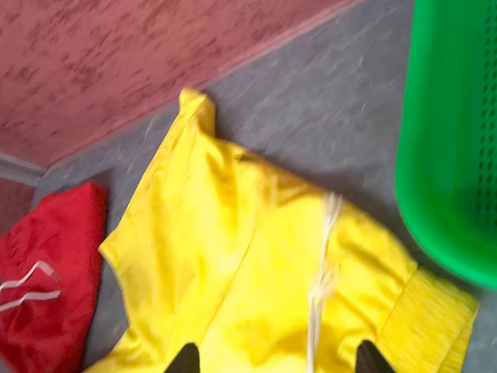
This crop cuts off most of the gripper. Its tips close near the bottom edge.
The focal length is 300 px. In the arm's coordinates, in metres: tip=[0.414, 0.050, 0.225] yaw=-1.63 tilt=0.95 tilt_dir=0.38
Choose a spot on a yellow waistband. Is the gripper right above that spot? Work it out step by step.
Yellow waistband: pixel (429, 313)
Going straight down, the gripper lands at: (386, 329)
Offset right in the image ≈ 0.033 m
Offset up in the image ≈ 0.011 m
Image right, in the arm's axes = (cos(yaw), sin(yaw)) = (cos(-1.63), sin(-1.63)) = (-0.059, -0.998)
Image up, in the arm's axes = (-sin(yaw), cos(yaw)) = (0.998, -0.059)
Move = offset right × image right + offset up × image up = 0.033 × (-0.059, -0.998) + 0.011 × (0.998, -0.059) = (0.009, -0.034) m
New position = tip + move = (0.414, 0.050) + (0.009, -0.034) = (0.423, 0.016) m
Length of the move = √(0.009² + (-0.034)²) = 0.035 m
Lined up (within 0.02 m)? 0.035 ≥ 0.02, so no
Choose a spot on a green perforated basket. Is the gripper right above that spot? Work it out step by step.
Green perforated basket: pixel (433, 137)
Going straight down, the gripper lands at: (386, 329)
Offset right in the image ≈ 0.059 m
Offset up in the image ≈ 0.124 m
Image right, in the arm's axes = (cos(yaw), sin(yaw)) = (cos(-1.63), sin(-1.63)) = (-0.059, -0.998)
Image up, in the arm's axes = (-sin(yaw), cos(yaw)) = (0.998, -0.059)
Move = offset right × image right + offset up × image up = 0.059 × (-0.059, -0.998) + 0.124 × (0.998, -0.059) = (0.120, -0.066) m
New position = tip + move = (0.414, 0.050) + (0.120, -0.066) = (0.534, -0.016) m
Length of the move = √(0.120² + (-0.066)²) = 0.137 m
Lined up (within 0.02 m)? 0.137 ≥ 0.02, so no
